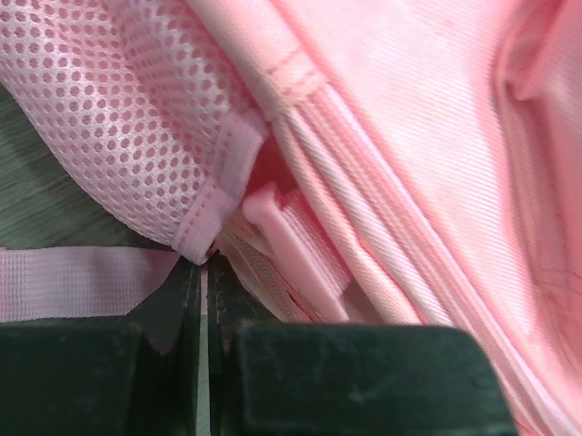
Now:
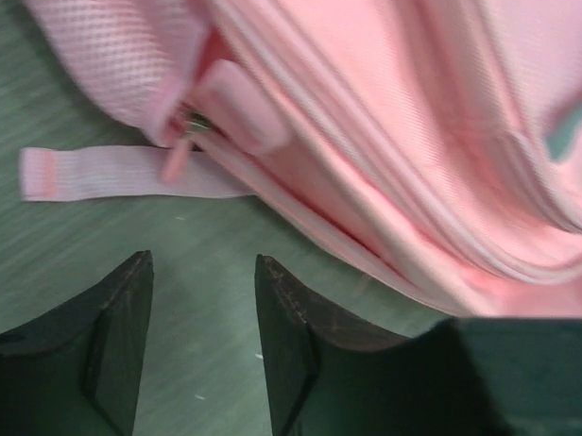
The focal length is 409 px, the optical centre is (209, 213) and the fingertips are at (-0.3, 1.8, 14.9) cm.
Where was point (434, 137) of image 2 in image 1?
[530, 298]
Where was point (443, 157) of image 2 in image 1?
[538, 322]
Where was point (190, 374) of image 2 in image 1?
out of view
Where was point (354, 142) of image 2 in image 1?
[452, 314]
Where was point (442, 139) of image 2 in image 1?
[533, 295]
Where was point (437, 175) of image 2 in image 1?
[537, 350]
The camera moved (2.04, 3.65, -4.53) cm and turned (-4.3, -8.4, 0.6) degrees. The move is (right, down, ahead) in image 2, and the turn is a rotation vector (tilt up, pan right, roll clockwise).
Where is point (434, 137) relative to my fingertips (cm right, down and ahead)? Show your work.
Same point in image 1: (530, 298)
Lens distortion: small
Without the rotation = (530, 298) rotated by (4.3, 8.4, -0.6) degrees = (636, 272)
Disparity in x = 636 - 434 = 202 px
Pixels from centre = 636 - 209 = 427 px
Depth = (focal length * move right - pixels from centre * move ahead) / disparity = (409 * 2.04 - 427 * (-4.53)) / 202 = (834.36 - (-1934.31)) / 202 = 2768.67 / 202 = 13.7 cm
Right of the camera = (x - centre x) * depth / focal length = (434 - 209) * 13.7 / 409 = 7.5 cm
Down from the camera = (y - centre y) * depth / focal length = (137 - 213) * 13.7 / 409 = -2.5 cm
From the fingertips = (right, down, depth) - fingertips = (7.5, -2.5, 13.7) - (-0.3, 1.8, 14.9) = (7.8, -4.3, -1.2) cm
Would the fingertips close on that exact spot? no
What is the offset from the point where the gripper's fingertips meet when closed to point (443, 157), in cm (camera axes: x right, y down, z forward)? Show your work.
Same point in image 1: (538, 322)
Lens distortion: small
Without the rotation = (538, 322) rotated by (4.3, 8.4, -0.6) degrees = (644, 299)
Disparity in x = 644 - 443 = 201 px
Pixels from centre = 644 - 209 = 435 px
Depth = (focal length * move right - pixels from centre * move ahead) / disparity = (409 * 2.04 - 435 * (-4.53)) / 201 = (834.36 - (-1970.55)) / 201 = 2804.91 / 201 = 14.0 cm
Right of the camera = (x - centre x) * depth / focal length = (443 - 209) * 14.0 / 409 = 8.0 cm
Down from the camera = (y - centre y) * depth / focal length = (157 - 213) * 14.0 / 409 = -1.9 cm
From the fingertips = (right, down, depth) - fingertips = (8.0, -1.9, 14.0) - (-0.3, 1.8, 14.9) = (8.3, -3.7, -0.9) cm
Would the fingertips close on that exact spot? no
